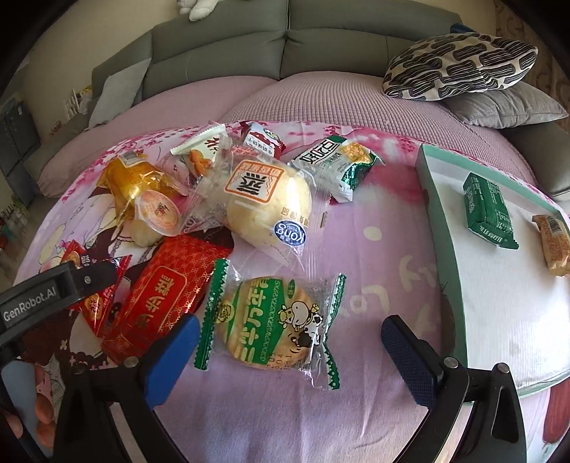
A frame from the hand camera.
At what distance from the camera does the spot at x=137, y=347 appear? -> approx. 102 mm
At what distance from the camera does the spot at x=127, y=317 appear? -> approx. 113 mm
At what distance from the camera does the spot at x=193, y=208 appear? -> approx. 133 mm
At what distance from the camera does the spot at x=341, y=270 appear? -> approx. 135 mm
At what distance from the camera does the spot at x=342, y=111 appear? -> approx. 301 mm
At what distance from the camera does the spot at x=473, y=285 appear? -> approx. 116 mm
